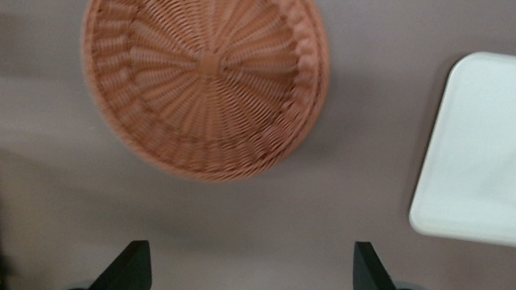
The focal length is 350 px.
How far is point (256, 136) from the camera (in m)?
0.47
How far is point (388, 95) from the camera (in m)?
0.46
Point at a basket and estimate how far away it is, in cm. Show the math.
Pixel: (208, 57)
Edge pixels: (84, 54), (328, 54)
Apparent size = 328 - 84 = 244 px
Physical size ≈ 28.7 cm
Depth = focal length · physical size / apparent size = 350 · 28.7 / 244 = 41.2 cm
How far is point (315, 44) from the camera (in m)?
0.39
